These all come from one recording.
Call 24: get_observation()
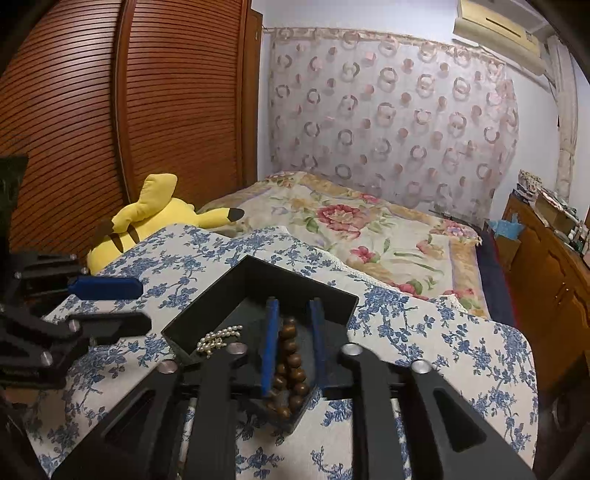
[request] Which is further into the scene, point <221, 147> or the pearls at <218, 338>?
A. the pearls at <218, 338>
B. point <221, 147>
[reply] B. point <221, 147>
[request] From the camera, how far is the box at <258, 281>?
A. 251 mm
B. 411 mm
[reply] A. 251 mm
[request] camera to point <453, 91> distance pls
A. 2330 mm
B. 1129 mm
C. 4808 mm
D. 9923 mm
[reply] B. 1129 mm
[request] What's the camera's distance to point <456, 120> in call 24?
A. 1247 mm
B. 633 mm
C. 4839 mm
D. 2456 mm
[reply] A. 1247 mm
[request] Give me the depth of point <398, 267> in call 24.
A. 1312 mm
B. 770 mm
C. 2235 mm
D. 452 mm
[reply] B. 770 mm
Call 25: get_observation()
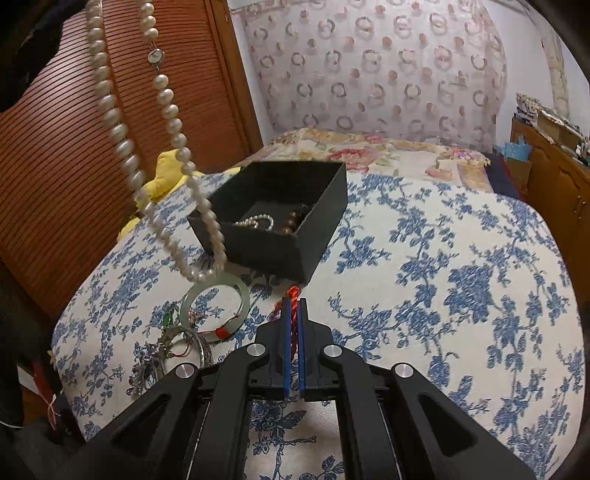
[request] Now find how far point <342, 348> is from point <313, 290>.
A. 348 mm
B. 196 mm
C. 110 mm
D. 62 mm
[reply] C. 110 mm
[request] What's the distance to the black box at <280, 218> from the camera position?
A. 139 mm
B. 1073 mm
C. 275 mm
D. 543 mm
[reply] C. 275 mm
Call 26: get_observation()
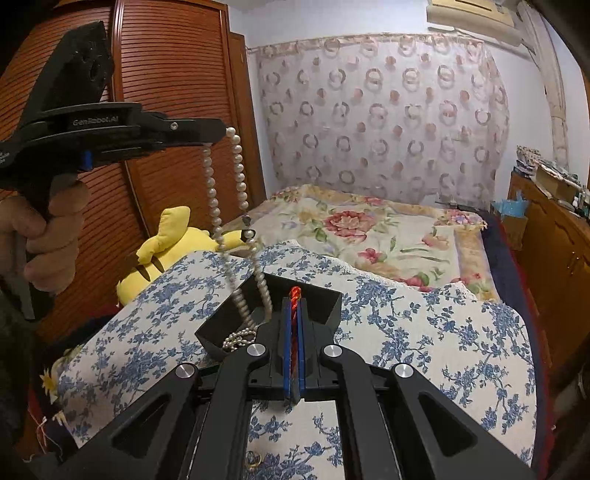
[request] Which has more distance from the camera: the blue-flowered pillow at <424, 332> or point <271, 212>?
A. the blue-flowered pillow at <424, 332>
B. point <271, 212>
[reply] B. point <271, 212>
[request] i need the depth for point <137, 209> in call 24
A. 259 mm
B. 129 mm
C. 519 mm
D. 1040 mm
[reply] C. 519 mm
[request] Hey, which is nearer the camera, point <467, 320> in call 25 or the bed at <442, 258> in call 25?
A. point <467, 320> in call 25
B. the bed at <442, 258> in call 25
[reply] A. point <467, 320> in call 25
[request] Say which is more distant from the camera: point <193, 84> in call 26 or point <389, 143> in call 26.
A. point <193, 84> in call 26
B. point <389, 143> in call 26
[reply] B. point <389, 143> in call 26
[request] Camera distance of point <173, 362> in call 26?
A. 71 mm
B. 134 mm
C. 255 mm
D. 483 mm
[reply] C. 255 mm
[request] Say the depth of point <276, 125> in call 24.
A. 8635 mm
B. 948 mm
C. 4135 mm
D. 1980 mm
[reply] D. 1980 mm
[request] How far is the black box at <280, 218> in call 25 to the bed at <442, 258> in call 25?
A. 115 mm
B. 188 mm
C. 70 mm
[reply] B. 188 mm
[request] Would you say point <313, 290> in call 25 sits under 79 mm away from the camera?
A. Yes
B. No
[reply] B. No
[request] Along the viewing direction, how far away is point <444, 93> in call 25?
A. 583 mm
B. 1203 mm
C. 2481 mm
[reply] B. 1203 mm
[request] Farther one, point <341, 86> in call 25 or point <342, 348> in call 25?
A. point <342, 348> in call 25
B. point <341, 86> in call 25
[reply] B. point <341, 86> in call 25
